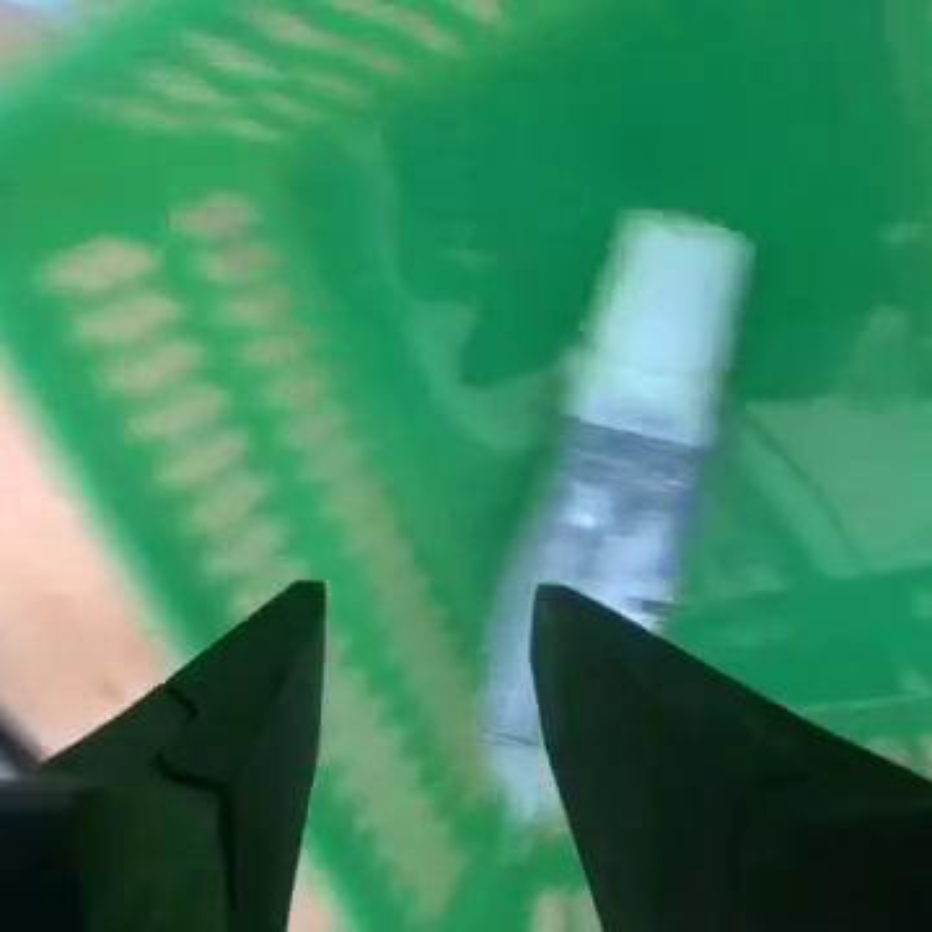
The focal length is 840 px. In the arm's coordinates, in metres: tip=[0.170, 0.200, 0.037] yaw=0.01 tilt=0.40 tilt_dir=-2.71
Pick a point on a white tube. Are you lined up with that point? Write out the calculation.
White tube: at (632, 443)
Going straight down, the gripper lands at: (515, 469)
Gap right in the image ≈ 0.019 m
Gap up in the image ≈ 0.016 m
Image right, in the arm's axes = (cos(yaw), sin(yaw)) = (cos(0.01), sin(0.01)) = (1.000, 0.010)
Image up, in the arm's axes = (-sin(yaw), cos(yaw)) = (-0.010, 1.000)
Move = gap right × image right + gap up × image up = 0.019 × (1.000, 0.010) + 0.016 × (-0.010, 1.000) = (0.019, 0.016) m
Target = tip + move = (0.170, 0.200) + (0.019, 0.016) = (0.189, 0.216) m
Distance to move = √(0.019² + 0.016²) = 0.025 m
Lined up (within 0.02 m)? 0.025 ≥ 0.02, so no
